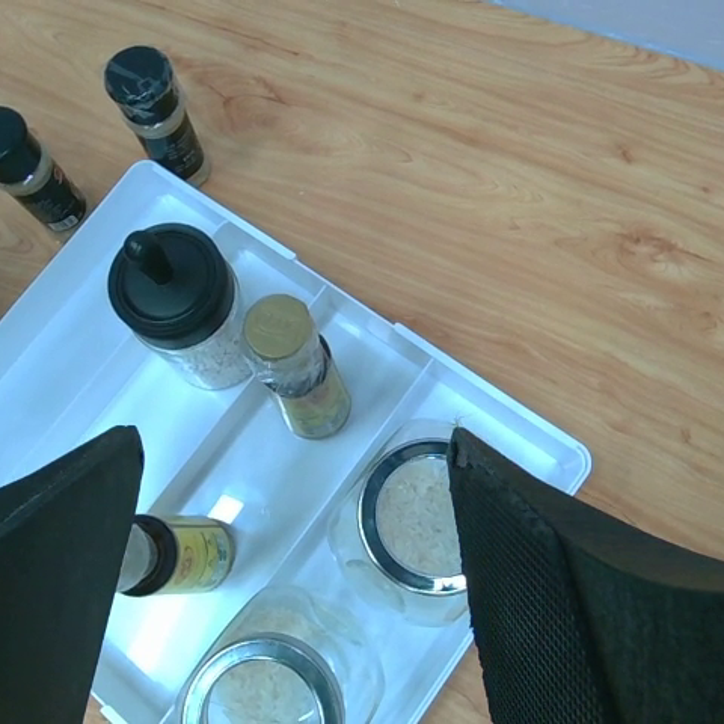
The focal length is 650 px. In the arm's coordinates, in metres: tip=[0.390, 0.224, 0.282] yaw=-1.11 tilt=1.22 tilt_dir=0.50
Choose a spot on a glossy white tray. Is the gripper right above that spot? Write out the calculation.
Glossy white tray: at (59, 377)
Spot straight below the gripper: (346, 533)
Offset right in the image ≈ -0.196 m
Offset up in the image ≈ 0.107 m
Image right, in the arm's axes = (cos(yaw), sin(yaw)) = (cos(-1.11), sin(-1.11)) = (0.445, -0.896)
Image up, in the arm's axes = (-sin(yaw), cos(yaw)) = (0.896, 0.445)
Move = offset right · image right + offset up · image up = -0.196 · (0.445, -0.896) + 0.107 · (0.896, 0.445) = (0.009, 0.223) m
New position = tip + move = (0.390, 0.224) + (0.009, 0.223) = (0.399, 0.447) m
Distance to move = √(0.009² + 0.223²) = 0.223 m
Lined up (within 0.02 m)? 0.223 ≥ 0.02, so no
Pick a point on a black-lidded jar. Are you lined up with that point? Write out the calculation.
Black-lidded jar: at (2, 150)
Spot straight below the gripper: (346, 533)
Offset right in the image ≈ -0.192 m
Offset up in the image ≈ 0.211 m
Image right, in the arm's axes = (cos(yaw), sin(yaw)) = (cos(-1.11), sin(-1.11)) = (0.445, -0.896)
Image up, in the arm's axes = (-sin(yaw), cos(yaw)) = (0.896, 0.445)
Move = offset right · image right + offset up · image up = -0.192 · (0.445, -0.896) + 0.211 · (0.896, 0.445) = (0.104, 0.266) m
New position = tip + move = (0.390, 0.224) + (0.104, 0.266) = (0.494, 0.490) m
Distance to move = √(0.104² + 0.266²) = 0.286 m
Lined up (within 0.02 m)? 0.286 ≥ 0.02, so no
